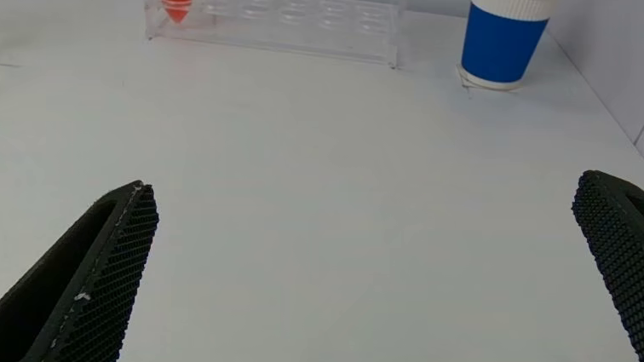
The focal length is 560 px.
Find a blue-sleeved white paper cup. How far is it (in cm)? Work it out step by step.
Location: (509, 10)
Edge pixels: (468, 19), (539, 39)
Span in pixels = √((539 − 468)² + (39 − 19)²) = 74 px
Physical span ≈ 6.3 cm
Distance = focal length × physical span / span in pixels = 560 × 6.3 / 74 = 47.7 cm
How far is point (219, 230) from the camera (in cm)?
31.9
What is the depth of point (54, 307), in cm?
8.7
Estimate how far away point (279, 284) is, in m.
0.290
